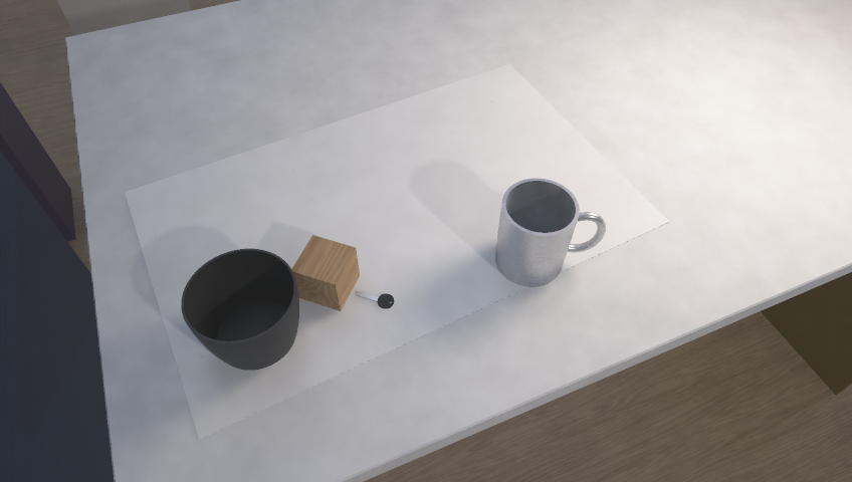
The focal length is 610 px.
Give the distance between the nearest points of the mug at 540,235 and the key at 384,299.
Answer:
Around 0.13 m.
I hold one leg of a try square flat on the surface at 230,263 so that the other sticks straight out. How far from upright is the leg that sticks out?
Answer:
Around 86 degrees.
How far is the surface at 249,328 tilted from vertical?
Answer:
Around 90 degrees.
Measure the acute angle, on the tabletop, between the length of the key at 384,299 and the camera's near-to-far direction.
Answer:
Around 61 degrees.
